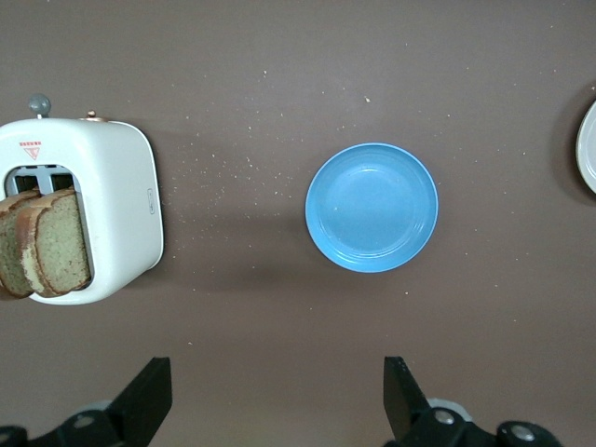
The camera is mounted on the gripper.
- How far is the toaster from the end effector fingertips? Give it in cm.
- Roughly 36 centimeters.
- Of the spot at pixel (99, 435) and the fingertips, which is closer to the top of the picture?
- The fingertips are nearer the top of the picture than the spot at pixel (99, 435).
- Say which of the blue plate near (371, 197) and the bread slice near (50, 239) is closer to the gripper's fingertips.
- Go with the bread slice.
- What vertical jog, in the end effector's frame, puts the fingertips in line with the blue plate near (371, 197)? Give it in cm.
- It's 7 centimeters up.
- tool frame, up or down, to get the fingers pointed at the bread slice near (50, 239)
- It's up.
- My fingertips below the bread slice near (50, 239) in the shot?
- Yes.
